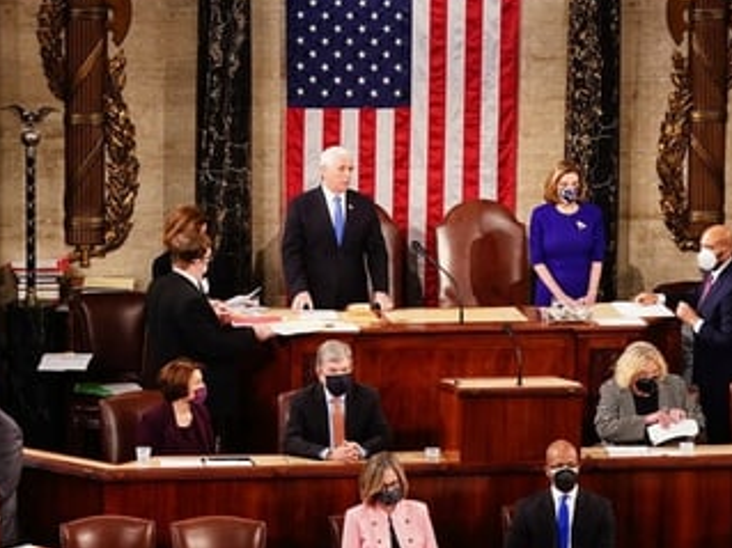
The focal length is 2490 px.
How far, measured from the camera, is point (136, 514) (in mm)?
12162

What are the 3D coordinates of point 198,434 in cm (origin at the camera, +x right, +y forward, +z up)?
(-84, 1259, -81)

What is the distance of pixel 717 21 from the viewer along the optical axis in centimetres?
1619

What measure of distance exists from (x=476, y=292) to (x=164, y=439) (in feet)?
11.0

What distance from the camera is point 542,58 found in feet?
52.7

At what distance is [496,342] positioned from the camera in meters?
13.4

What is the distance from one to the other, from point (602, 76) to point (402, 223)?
5.23ft

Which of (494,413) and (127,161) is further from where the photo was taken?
(127,161)

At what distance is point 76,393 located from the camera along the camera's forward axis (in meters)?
14.6

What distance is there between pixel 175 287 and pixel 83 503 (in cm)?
143

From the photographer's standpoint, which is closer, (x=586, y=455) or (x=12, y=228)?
(x=586, y=455)

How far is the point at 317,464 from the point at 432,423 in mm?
1498

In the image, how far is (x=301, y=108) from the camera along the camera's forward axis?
1592cm

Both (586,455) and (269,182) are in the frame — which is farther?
(269,182)

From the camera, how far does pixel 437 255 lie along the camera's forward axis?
15.6 meters

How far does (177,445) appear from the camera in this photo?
1252 cm

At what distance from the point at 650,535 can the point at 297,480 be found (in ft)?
5.96

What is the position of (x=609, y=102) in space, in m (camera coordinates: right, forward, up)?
(1.55, 15.80, 1.09)

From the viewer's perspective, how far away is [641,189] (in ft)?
53.5

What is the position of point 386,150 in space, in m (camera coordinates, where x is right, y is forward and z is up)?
(0.13, 15.98, 0.80)

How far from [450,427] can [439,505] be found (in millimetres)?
397
